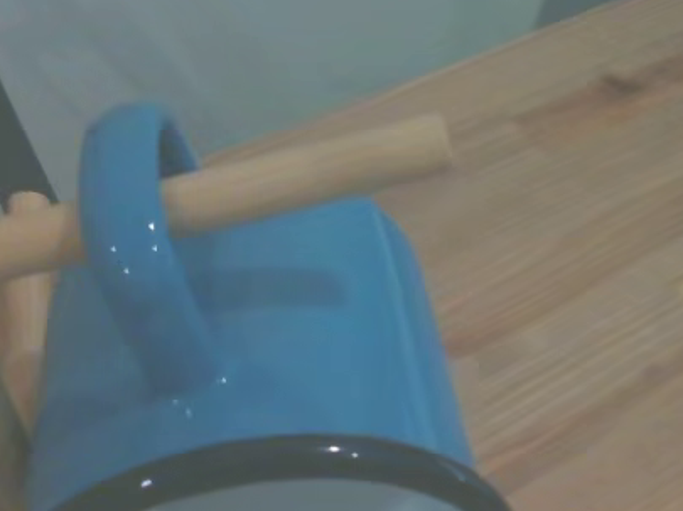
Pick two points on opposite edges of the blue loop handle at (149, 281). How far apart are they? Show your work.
Physical span ≈ 4.6 cm
Edge pixels: (127, 105), (164, 394)
Span in pixels = sqrt((164 - 127)^2 + (394 - 105)^2) = 291 px
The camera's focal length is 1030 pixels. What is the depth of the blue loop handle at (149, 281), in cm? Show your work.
Depth = focal length * physical span / span in pixels = 1030 * 4.6 / 291 = 16.3 cm
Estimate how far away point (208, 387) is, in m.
0.157
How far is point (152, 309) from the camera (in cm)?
14.9
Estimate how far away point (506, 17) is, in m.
0.982
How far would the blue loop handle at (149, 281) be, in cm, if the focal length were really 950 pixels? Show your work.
Depth = focal length * physical span / span in pixels = 950 * 4.6 / 291 = 15.0 cm
